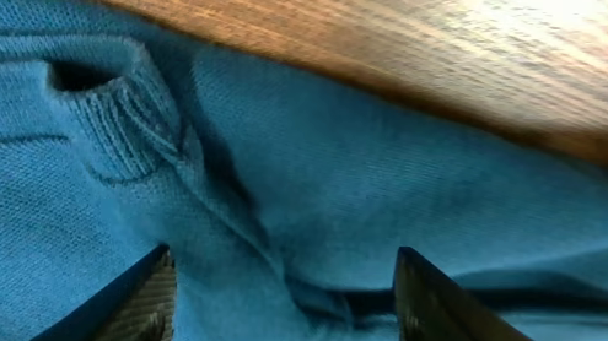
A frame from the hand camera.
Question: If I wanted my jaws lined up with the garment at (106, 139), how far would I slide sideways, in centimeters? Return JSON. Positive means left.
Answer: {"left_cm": 4.3}

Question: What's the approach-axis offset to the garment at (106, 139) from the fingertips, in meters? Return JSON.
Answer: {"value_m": 0.014}

